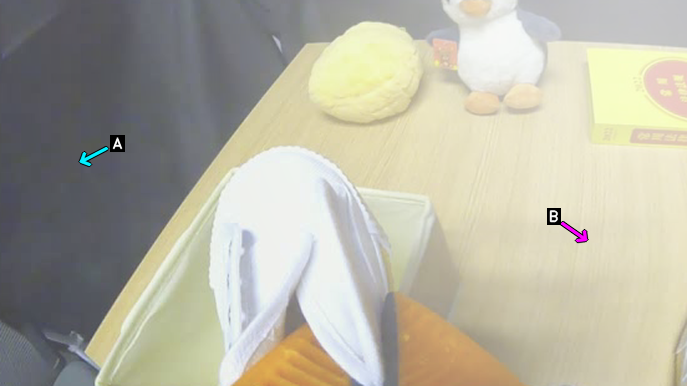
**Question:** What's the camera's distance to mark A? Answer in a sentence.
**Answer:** It's 789 mm away.

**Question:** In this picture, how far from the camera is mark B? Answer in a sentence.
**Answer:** I'd estimate 357 mm.

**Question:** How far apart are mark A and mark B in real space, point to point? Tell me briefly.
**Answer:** Best guess: 945 mm.

